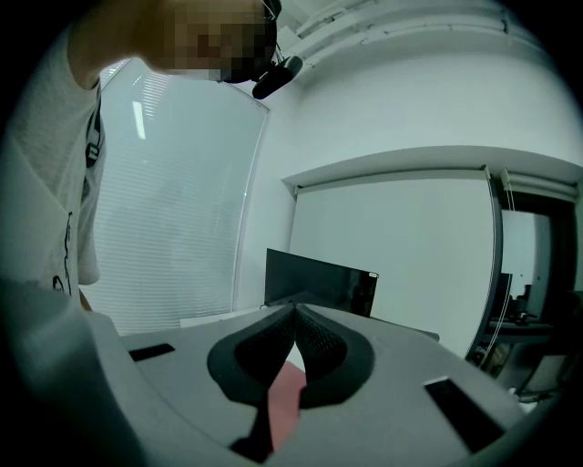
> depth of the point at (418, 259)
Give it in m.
0.539 meters.
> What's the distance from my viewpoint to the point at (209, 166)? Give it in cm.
75.9 centimeters.
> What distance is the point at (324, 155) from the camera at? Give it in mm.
857 millimeters.
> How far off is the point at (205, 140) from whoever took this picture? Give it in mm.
710 millimeters.
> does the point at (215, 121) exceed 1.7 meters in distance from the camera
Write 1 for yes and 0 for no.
0
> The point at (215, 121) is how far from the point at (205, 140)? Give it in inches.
7.1 inches.
